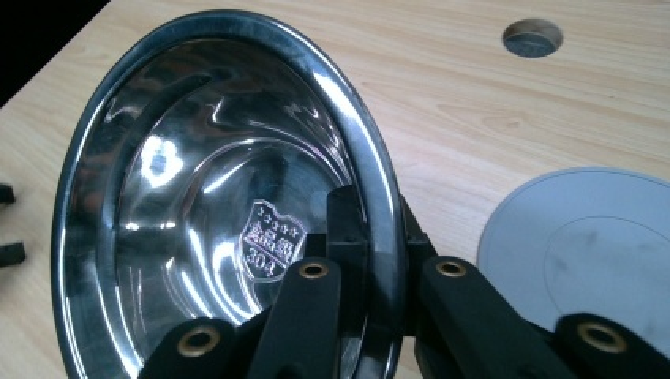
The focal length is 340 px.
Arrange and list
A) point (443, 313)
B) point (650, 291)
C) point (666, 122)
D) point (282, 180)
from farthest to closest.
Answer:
1. point (666, 122)
2. point (650, 291)
3. point (282, 180)
4. point (443, 313)

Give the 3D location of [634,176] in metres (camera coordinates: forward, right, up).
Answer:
(0.238, 0.209, 0.009)

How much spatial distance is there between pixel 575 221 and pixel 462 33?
20.2cm

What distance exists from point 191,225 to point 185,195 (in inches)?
0.59

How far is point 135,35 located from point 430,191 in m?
0.425

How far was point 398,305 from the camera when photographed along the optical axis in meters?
0.074

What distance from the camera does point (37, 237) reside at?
33.1 cm

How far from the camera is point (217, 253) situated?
164 millimetres

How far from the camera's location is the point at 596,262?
21.9 centimetres

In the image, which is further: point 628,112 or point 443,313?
point 628,112

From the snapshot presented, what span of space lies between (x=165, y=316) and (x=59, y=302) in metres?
0.042

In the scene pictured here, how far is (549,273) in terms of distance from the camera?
22.2 cm

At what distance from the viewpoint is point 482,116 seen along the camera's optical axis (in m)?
0.286

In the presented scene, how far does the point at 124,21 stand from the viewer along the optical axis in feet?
1.509

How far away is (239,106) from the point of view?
143mm

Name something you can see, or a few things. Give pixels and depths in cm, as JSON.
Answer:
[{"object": "grey disc", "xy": [593, 236], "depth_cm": 22.7}]

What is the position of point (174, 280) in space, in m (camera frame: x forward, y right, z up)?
(0.166, -0.077, -0.044)

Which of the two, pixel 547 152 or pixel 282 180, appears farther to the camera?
pixel 547 152
